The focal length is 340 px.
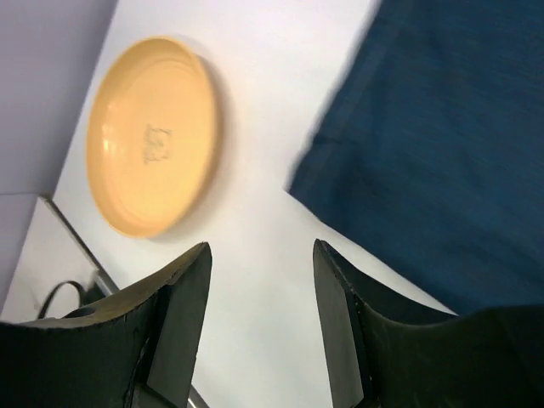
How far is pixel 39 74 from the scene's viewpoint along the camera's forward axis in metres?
0.419

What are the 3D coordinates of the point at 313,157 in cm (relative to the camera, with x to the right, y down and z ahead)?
(2.9, -3.6, 25.0)

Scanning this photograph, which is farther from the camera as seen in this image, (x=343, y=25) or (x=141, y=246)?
(x=141, y=246)

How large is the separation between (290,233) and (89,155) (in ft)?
0.932

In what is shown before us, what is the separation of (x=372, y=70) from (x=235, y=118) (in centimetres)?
12.1

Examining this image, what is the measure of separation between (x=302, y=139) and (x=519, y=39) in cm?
14.2

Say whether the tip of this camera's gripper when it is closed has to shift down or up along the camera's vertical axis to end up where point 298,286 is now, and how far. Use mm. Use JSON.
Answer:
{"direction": "down", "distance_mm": 42}

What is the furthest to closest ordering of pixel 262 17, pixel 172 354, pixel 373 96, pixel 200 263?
1. pixel 262 17
2. pixel 373 96
3. pixel 200 263
4. pixel 172 354

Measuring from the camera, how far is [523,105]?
0.182 m

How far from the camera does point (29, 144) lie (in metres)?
0.452

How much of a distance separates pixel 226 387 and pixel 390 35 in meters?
0.302

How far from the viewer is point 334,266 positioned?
0.363ft

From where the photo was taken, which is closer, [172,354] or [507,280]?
[172,354]

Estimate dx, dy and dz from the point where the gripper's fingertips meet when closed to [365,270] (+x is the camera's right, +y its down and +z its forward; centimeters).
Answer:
(6.8, 2.4, 7.8)

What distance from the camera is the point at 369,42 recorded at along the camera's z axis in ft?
0.755

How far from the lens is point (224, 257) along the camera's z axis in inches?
11.56

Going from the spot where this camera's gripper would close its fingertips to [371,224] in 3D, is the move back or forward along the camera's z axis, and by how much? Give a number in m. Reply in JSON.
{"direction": "forward", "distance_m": 0.076}

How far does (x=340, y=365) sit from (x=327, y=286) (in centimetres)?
2.5

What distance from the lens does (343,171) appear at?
0.776 ft

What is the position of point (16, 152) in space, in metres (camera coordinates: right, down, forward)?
(-0.345, -0.072, 0.446)

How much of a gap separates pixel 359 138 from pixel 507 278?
0.395 ft

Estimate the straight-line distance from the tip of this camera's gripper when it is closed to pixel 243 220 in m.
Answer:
0.137

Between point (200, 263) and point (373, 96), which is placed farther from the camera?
point (373, 96)

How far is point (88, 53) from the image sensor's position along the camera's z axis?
44.1 cm

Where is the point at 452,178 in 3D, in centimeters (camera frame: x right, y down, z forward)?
(10.7, -1.6, 19.9)

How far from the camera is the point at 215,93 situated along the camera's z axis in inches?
12.01

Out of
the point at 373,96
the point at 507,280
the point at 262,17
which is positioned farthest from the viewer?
the point at 262,17
